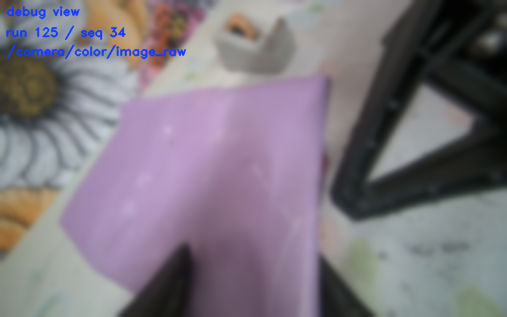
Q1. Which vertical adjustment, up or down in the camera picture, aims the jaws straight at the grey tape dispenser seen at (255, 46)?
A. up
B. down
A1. A.

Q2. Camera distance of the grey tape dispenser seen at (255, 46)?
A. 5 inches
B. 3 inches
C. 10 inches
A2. C.

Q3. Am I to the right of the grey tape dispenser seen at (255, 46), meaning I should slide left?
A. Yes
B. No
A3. B.

